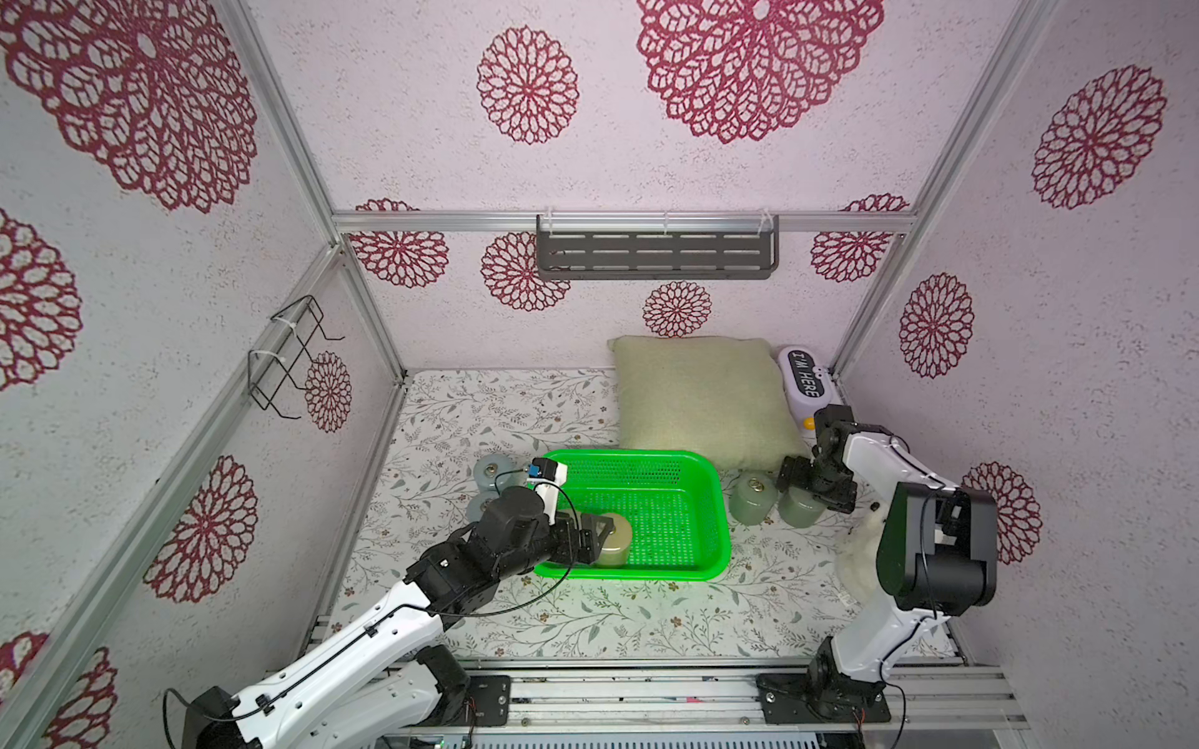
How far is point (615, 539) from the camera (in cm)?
84.6
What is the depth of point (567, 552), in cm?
63.8
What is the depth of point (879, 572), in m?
0.541
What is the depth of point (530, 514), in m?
0.550
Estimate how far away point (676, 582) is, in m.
0.884
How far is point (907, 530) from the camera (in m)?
0.496
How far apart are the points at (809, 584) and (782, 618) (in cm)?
9.4
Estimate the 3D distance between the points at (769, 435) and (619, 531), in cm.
38.3
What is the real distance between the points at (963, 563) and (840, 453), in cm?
23.3
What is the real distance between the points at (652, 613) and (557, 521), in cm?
33.6
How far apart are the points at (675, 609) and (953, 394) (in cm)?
67.0
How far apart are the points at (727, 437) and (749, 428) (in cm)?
5.3
